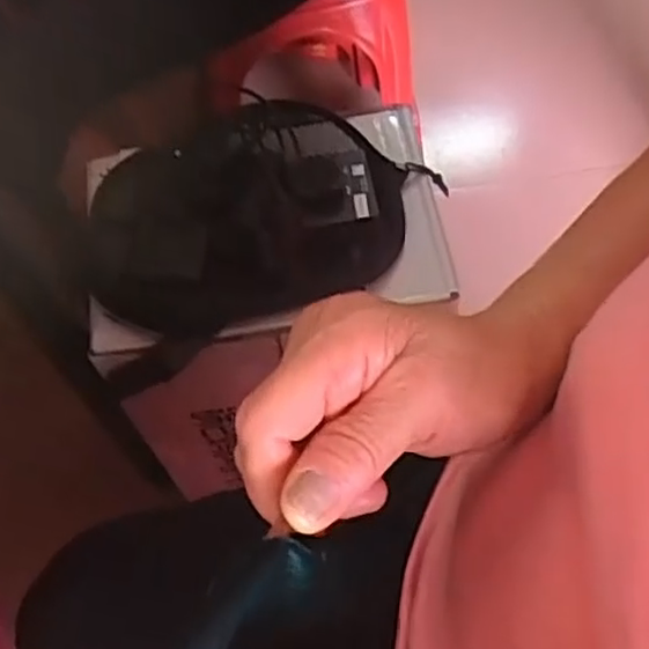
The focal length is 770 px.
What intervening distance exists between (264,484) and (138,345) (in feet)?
1.440

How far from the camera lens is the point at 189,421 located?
31.01 inches

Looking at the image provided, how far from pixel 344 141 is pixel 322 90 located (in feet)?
2.064

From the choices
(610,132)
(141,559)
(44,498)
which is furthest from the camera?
(610,132)

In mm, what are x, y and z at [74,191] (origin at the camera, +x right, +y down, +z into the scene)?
(-331, -172, 1041)

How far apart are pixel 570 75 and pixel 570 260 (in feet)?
4.807

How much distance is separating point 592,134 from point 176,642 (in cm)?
151.2

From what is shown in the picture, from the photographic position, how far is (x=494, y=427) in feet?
0.853

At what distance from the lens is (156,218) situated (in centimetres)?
69.3

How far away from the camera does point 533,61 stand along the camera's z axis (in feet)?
5.308

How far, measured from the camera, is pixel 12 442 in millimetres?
1169

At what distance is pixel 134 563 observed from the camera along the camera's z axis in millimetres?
571

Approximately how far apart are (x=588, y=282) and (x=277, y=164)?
0.400 m

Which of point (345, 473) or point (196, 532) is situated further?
point (196, 532)

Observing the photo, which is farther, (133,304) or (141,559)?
(133,304)

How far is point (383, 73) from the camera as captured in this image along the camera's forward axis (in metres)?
1.075

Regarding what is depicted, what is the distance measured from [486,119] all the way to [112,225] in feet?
3.861

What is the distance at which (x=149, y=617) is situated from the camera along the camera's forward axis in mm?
557

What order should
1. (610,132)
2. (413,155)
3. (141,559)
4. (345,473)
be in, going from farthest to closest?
(610,132)
(413,155)
(141,559)
(345,473)

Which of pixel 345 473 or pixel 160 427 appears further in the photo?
pixel 160 427

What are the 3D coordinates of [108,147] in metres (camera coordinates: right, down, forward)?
(-0.271, -0.218, 0.990)

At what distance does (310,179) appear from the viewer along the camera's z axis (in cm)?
65.8

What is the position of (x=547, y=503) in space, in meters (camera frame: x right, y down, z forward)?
(0.077, 0.062, 0.260)
